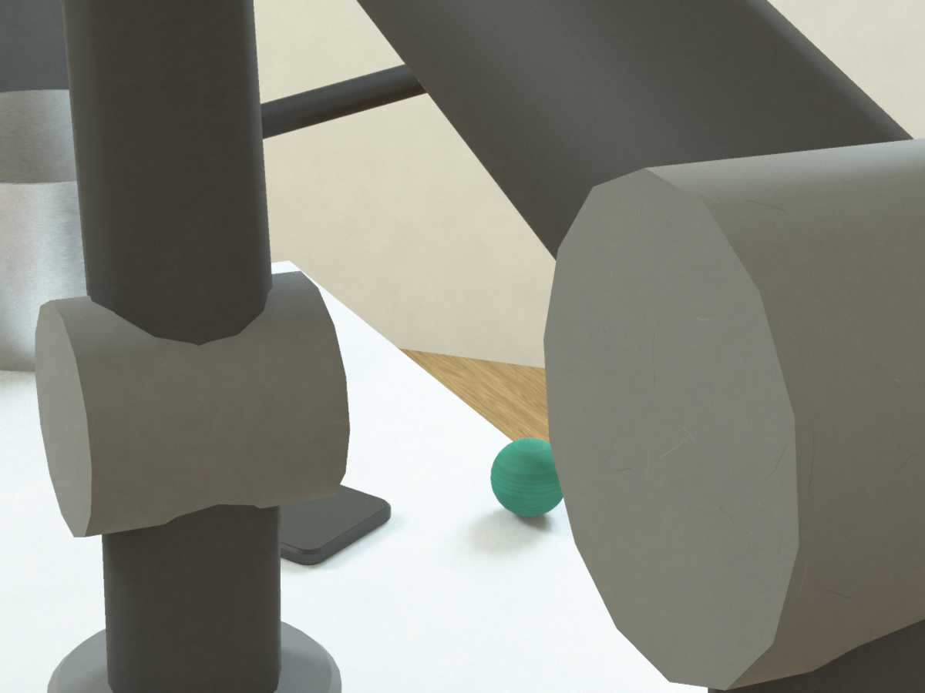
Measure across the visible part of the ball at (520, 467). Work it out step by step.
Real span ≈ 3.8 cm
Edges: (514, 441), (533, 516)
Span in the image = √((533 − 514)² + (516 − 441)²) = 77 px
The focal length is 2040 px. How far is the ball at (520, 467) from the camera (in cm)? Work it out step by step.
Distance from the camera = focal length × real span ÷ span in the image = 2040 × 3.8 ÷ 77 = 100.7 cm
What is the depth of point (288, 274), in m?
0.782
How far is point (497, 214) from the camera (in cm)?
343.5
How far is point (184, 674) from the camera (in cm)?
78.2
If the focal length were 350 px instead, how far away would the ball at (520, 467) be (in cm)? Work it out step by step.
Distance from the camera = focal length × real span ÷ span in the image = 350 × 3.8 ÷ 77 = 17.3 cm
